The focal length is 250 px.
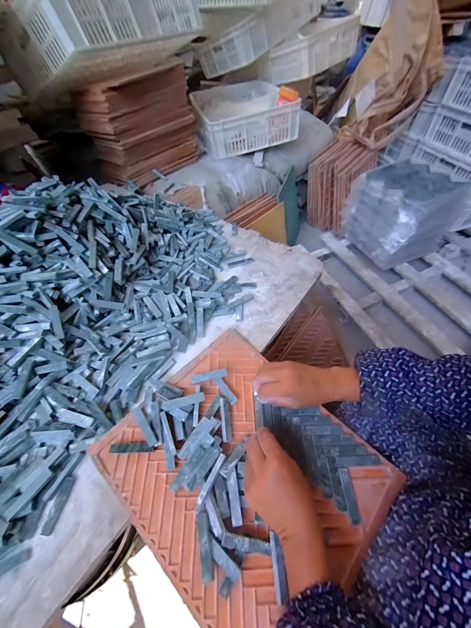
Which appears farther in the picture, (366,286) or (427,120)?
(427,120)

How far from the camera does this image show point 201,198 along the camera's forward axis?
3.039ft

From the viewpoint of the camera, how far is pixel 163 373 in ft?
1.486

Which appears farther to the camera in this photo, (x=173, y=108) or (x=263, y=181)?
(x=263, y=181)

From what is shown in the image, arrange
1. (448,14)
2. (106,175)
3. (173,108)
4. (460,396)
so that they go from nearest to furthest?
1. (460,396)
2. (173,108)
3. (106,175)
4. (448,14)

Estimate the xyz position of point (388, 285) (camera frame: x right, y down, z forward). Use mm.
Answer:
(640, -118, 1033)

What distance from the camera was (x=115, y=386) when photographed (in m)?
0.425

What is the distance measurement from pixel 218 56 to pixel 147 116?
0.734 m

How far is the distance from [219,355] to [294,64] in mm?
1470

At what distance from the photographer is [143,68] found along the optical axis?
87.2 cm

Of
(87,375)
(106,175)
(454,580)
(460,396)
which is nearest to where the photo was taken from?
(454,580)

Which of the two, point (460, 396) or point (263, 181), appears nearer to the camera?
point (460, 396)

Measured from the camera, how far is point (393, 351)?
356mm

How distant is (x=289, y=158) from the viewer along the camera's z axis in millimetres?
1164

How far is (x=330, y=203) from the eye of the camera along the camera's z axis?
1.259 metres

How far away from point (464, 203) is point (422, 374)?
1.191 m

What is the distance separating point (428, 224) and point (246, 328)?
928mm

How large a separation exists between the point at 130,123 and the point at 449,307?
4.327ft

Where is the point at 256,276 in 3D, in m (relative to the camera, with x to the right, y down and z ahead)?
(0.049, -0.087, 0.578)

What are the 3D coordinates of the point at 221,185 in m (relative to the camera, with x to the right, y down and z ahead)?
(-0.057, -0.512, 0.986)

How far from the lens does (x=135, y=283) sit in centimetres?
54.6

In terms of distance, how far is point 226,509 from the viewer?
0.325 metres

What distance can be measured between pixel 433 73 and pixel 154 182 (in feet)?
4.484
